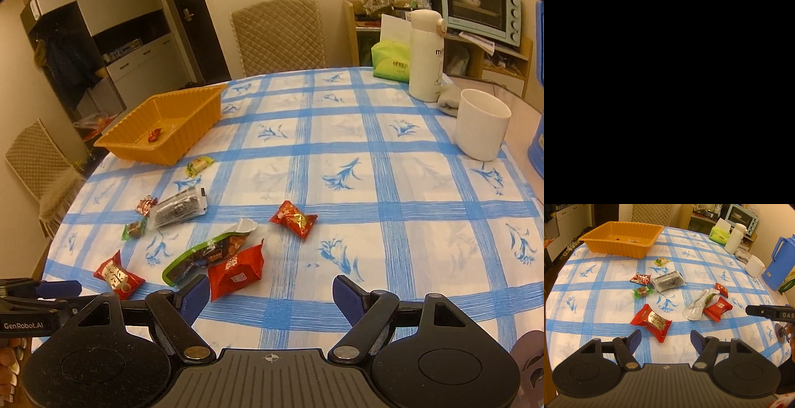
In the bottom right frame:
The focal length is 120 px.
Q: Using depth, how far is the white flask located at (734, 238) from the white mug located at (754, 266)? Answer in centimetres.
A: 19.1cm.
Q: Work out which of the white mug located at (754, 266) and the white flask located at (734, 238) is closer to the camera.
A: The white mug.
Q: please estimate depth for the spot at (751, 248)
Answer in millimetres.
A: 1082mm.
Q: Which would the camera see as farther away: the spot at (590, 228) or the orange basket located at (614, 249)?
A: The spot at (590, 228).
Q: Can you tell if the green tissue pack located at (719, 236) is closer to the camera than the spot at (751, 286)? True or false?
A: False.
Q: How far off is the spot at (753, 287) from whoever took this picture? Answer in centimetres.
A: 39.0cm.
